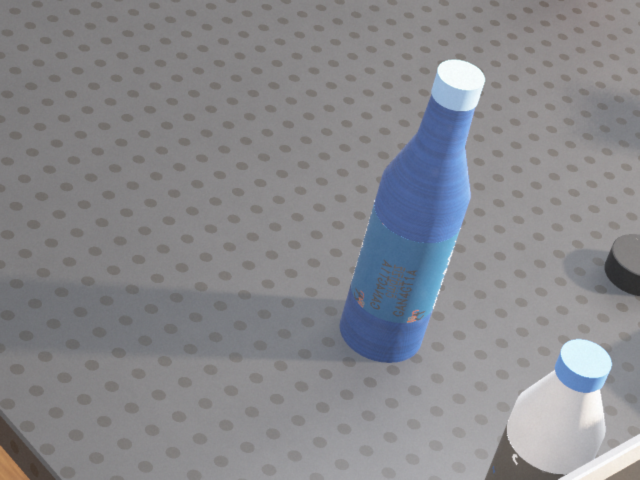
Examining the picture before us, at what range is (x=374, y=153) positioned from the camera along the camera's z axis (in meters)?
1.39

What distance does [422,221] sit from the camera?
1.13 m

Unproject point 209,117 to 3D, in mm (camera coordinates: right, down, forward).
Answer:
(-88, -97, 1379)

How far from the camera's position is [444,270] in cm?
117.6

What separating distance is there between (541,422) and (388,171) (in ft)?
0.70

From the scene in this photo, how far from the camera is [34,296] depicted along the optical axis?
1196 millimetres

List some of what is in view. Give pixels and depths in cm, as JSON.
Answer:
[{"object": "bottle", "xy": [556, 419], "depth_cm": 101.1}]

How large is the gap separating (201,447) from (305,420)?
0.252 ft

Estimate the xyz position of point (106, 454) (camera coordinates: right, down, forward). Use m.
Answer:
(-0.136, 0.136, 1.106)

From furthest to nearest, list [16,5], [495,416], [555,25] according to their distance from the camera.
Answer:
[555,25] → [16,5] → [495,416]

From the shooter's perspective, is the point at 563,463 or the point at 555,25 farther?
the point at 555,25

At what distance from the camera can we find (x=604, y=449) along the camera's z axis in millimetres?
1195

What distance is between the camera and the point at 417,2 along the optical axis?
1.56 meters

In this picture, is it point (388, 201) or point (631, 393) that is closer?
point (388, 201)

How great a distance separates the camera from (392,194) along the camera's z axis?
3.707 ft

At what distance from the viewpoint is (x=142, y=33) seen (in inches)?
56.85

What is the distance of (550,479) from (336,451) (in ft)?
0.56

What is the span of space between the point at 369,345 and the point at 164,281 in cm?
15.3
